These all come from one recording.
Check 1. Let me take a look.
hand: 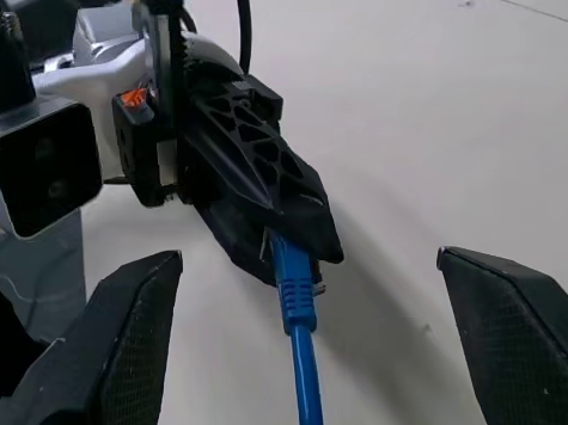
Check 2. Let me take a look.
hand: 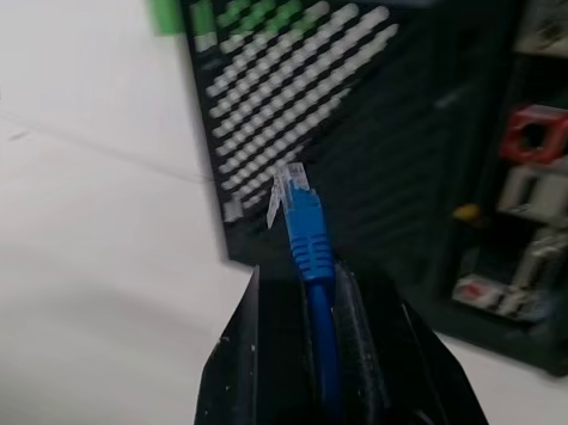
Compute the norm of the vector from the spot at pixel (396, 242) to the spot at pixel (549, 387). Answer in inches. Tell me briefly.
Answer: Somewhere around 3.9 inches.
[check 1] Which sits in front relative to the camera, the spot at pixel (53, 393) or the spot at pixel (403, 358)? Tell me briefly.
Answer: The spot at pixel (53, 393), I think.
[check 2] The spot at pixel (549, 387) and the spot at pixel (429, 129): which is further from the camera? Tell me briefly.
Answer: The spot at pixel (549, 387), I'd say.
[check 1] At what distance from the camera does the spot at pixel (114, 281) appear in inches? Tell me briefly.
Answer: 3.1 inches or so.
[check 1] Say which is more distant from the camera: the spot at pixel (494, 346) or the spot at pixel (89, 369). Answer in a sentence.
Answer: The spot at pixel (494, 346) is more distant.
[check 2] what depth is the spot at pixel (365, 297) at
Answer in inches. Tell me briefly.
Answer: Approximately 2.8 inches.
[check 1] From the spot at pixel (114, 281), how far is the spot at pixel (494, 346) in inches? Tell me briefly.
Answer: Approximately 2.6 inches.
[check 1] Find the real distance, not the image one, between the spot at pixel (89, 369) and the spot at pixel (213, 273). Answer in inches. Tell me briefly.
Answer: About 8.3 inches, straight-line.
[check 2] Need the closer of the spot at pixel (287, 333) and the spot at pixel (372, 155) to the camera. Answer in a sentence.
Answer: The closer one is the spot at pixel (287, 333).
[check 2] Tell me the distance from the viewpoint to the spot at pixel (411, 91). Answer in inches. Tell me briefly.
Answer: 7.0 inches, roughly.
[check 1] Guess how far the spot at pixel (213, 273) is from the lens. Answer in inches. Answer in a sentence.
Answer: The camera is 10.6 inches from the spot at pixel (213, 273).
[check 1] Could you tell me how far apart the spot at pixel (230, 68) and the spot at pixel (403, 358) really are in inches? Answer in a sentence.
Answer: That's roughly 5.6 inches.
